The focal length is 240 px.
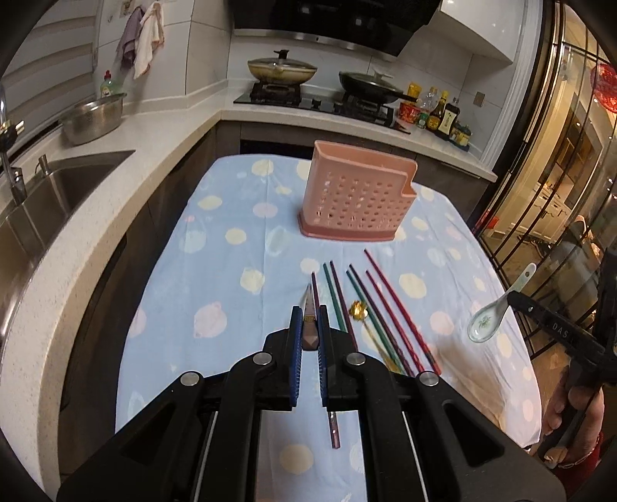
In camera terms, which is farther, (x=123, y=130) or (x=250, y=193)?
(x=123, y=130)

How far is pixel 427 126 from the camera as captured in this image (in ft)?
3.647

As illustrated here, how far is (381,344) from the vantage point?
0.931 ft

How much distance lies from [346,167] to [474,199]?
1.118m

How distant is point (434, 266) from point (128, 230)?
21.98 inches

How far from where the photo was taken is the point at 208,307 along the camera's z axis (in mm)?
273

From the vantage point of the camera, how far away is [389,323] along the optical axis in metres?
0.309

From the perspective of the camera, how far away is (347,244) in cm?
40.4

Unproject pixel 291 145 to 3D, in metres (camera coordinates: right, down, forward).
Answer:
(-0.066, -0.397, 0.836)

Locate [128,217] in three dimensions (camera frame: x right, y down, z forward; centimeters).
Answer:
(-29.4, -5.4, 30.1)

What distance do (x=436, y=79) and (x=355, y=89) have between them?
69.7 centimetres

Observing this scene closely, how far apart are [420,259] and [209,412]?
1.422ft

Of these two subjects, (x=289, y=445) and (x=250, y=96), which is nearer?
(x=289, y=445)

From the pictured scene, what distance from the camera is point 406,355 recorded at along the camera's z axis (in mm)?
277

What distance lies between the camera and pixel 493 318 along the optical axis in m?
0.210

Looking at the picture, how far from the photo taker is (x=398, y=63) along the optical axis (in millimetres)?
993

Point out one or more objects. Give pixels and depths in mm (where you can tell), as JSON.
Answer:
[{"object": "spoon", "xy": [498, 309], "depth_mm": 209}, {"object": "flower-shaped bowl", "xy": [359, 311], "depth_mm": 304}, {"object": "dark brown wooden chopstick", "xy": [309, 328]}, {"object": "blue planet-print tablecloth", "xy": [231, 270], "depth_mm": 317}, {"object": "pink perforated plastic utensil holder", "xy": [357, 197], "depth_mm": 346}]

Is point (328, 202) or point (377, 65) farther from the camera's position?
point (377, 65)
